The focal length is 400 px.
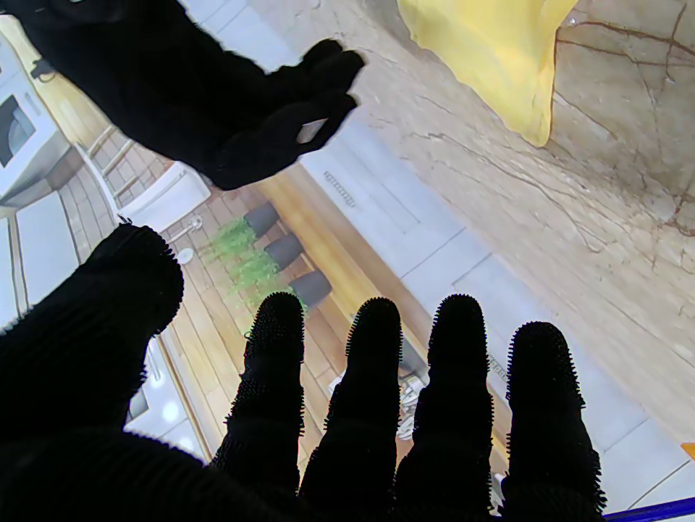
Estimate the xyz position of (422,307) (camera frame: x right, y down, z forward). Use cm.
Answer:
(9.8, 6.2, 51.7)

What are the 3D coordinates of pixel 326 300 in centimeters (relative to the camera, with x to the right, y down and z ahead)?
(-3.0, 5.6, 55.3)

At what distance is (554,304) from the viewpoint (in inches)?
16.65

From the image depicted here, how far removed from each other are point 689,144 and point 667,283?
0.106 meters

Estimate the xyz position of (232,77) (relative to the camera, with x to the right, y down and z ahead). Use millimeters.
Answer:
(-58, -92, 202)

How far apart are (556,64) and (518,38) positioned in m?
0.025

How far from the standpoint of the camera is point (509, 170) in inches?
12.08

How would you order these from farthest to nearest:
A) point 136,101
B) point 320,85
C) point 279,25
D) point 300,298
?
point 279,25 > point 300,298 > point 320,85 > point 136,101

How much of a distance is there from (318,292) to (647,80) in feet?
1.481

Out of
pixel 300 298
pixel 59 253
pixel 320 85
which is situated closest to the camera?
pixel 320 85

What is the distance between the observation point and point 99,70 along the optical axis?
0.175 meters

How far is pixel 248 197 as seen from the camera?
2.210 feet

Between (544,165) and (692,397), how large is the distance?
8.42 inches

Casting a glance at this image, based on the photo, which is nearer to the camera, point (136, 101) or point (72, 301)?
point (72, 301)

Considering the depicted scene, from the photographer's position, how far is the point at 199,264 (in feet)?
2.096

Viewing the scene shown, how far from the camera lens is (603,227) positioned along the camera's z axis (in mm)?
245

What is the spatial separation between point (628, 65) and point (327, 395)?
43.5 cm

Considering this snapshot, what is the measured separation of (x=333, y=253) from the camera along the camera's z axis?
585 mm

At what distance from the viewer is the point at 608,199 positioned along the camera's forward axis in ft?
0.730

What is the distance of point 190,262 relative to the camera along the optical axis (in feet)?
2.115

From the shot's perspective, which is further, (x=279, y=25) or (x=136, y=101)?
(x=279, y=25)

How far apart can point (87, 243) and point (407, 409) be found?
64.3cm
